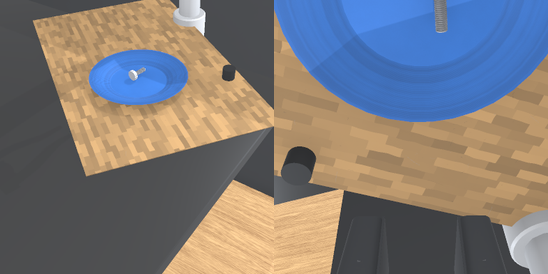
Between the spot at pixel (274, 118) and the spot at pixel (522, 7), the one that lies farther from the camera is the spot at pixel (274, 118).
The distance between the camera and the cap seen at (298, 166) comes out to 37 cm.
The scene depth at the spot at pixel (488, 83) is 34 cm.
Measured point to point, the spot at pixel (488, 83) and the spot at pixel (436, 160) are 11 cm apart.
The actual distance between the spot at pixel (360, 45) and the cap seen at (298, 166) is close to 13 cm.
